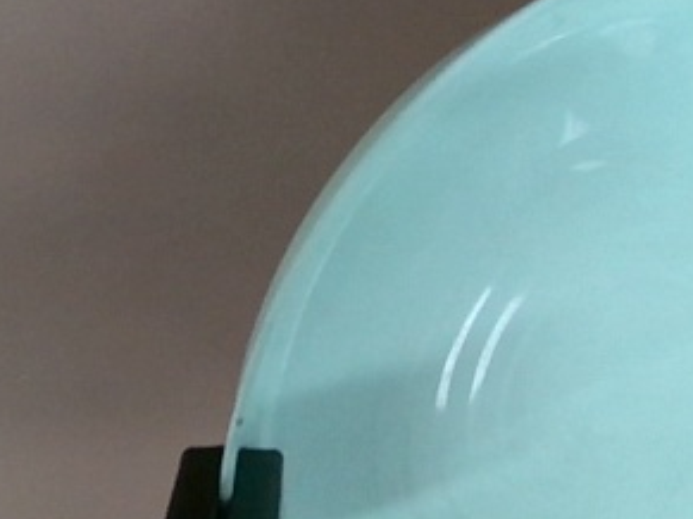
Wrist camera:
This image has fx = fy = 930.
(1) Which one is more distant from the lens: the green plate @ (663,329) or the point at (32,272)?
Solution: point at (32,272)
(2) Is the point at (565,458) or is the point at (306,153) the farther one from the camera?
Solution: point at (306,153)
(3) How far back from the lens is the point at (439,344) (metres)? Leave out the unit.
Solution: 0.165
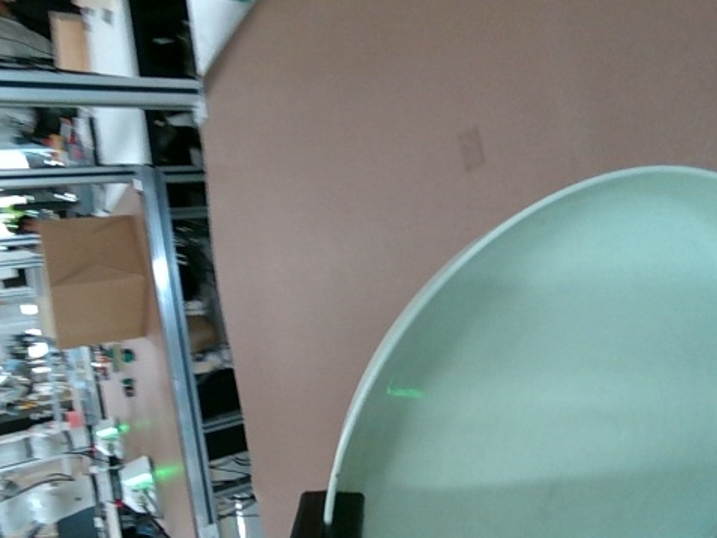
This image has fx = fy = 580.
(4) Which one is more distant from the lens: the point at (617,68) or the green plate @ (591,418)?
Solution: point at (617,68)
(5) Is the point at (603,163) or is the point at (567,197) the farther one from the camera?
Solution: point at (603,163)
(6) How far back from the lens is the point at (472,496) (metres)? Leave out the unit.
Solution: 0.164
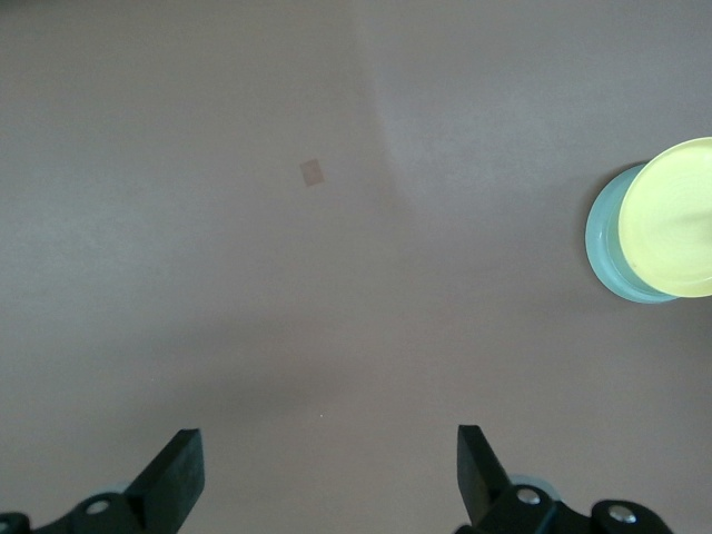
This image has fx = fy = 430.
(7) Which one is more distant from the lens: the yellow plate @ (675,217) or the point at (660,435)?
Solution: point at (660,435)
(8) How far back from the lens is the point at (348,467) (metres)? Leave out the unit.
Solution: 0.581
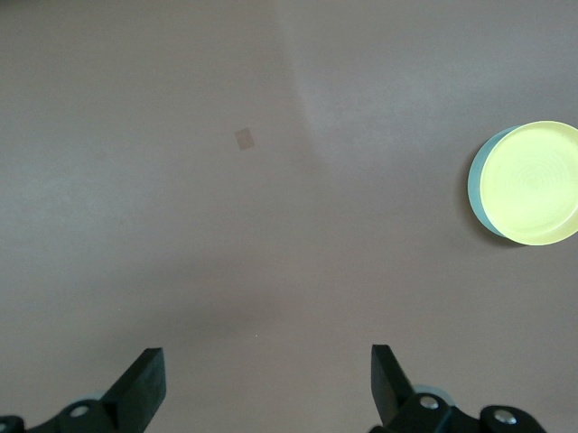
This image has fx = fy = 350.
(9) How far back from the lens is the yellow plate @ (530,182) (metres)? Leave out the unit.
Solution: 0.548
